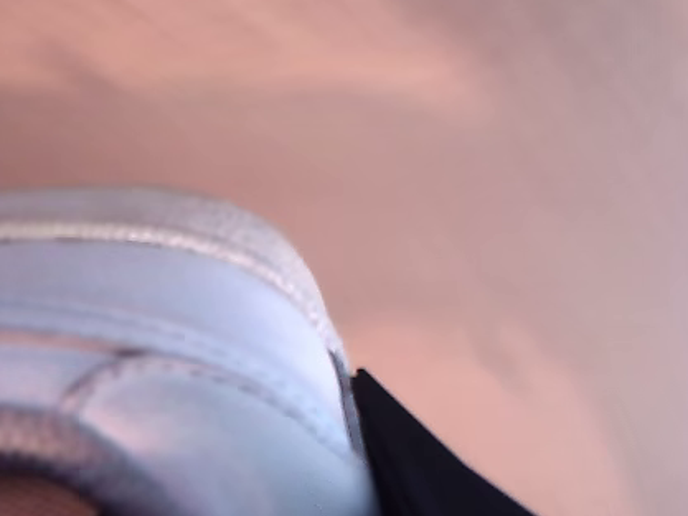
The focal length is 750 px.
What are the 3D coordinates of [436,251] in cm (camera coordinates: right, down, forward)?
(3.7, -0.3, 30.1)

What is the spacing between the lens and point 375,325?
0.298 m

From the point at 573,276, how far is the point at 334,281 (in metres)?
0.097

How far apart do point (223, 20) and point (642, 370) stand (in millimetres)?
218

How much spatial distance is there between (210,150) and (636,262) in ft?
0.582

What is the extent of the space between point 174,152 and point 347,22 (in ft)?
0.278

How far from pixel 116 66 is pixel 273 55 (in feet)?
0.196

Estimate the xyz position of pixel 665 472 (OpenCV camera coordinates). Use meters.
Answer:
(0.130, 0.087, 0.317)

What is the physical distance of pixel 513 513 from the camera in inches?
3.43

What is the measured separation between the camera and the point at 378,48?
0.294 metres

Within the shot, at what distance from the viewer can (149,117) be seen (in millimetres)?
281

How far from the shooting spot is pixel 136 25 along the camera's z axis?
278mm

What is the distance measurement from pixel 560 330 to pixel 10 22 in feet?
0.799

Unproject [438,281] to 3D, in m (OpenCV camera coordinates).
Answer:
(0.037, 0.009, 0.301)

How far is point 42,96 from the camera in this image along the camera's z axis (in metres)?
0.273

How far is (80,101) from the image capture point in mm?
276

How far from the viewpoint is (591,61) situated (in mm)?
308

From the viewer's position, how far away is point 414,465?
97 mm
